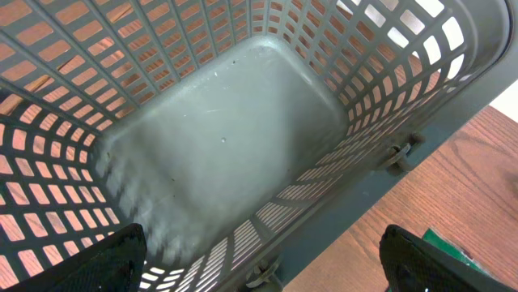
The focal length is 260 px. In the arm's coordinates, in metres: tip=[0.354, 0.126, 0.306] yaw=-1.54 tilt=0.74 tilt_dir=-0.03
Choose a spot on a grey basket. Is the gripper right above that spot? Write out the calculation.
Grey basket: pixel (219, 138)
Spot straight below the gripper: (247, 227)
Error right in the image ≈ -0.046 m
Error up in the image ≈ 0.130 m
Image right, in the arm's axes = (cos(yaw), sin(yaw)) = (cos(-1.54), sin(-1.54)) = (0.031, -1.000)
Image up, in the arm's axes = (-sin(yaw), cos(yaw)) = (1.000, 0.031)
Move = error right · image right + error up · image up = -0.046 · (0.031, -1.000) + 0.130 · (1.000, 0.031) = (0.129, 0.050) m
Target = tip + move = (0.354, 0.126) + (0.129, 0.050) = (0.483, 0.176) m
Length of the move = √(0.129² + 0.050²) = 0.138 m
Lined up (within 0.02 m)? 0.138 ≥ 0.02, so no
